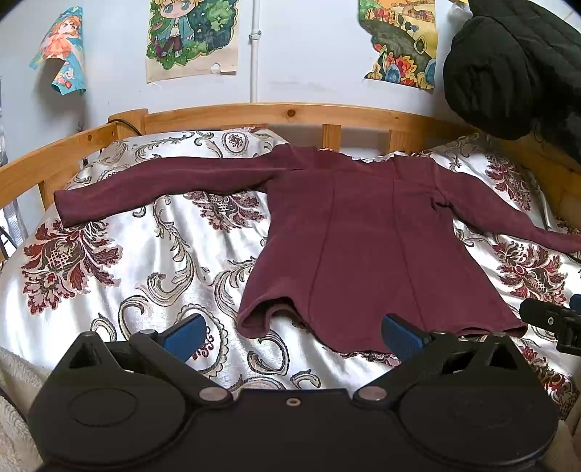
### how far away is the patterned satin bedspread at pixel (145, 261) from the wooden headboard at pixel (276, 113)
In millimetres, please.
I get 492 mm.

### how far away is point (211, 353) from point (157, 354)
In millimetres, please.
I get 187 mm.

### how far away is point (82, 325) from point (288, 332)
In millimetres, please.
I get 211 mm.

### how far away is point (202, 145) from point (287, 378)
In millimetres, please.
I get 468 mm.

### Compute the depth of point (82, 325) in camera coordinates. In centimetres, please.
Roughly 18.6 cm from the viewpoint.

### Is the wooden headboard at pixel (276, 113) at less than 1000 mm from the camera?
yes

